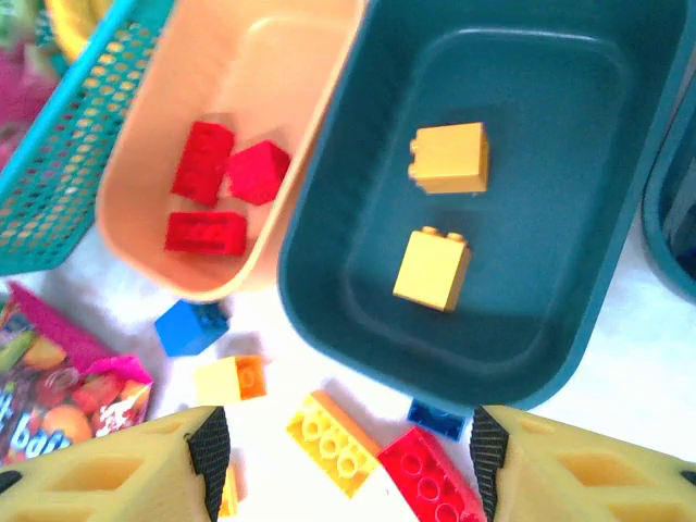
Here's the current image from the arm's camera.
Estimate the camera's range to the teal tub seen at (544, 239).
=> Around 25.4cm.
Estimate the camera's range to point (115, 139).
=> Around 36.6cm.
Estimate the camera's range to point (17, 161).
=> Around 31.1cm.
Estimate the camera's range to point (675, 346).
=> Around 22.3cm.
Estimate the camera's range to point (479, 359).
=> Around 25.8cm.
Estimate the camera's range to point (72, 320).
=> Around 41.6cm.
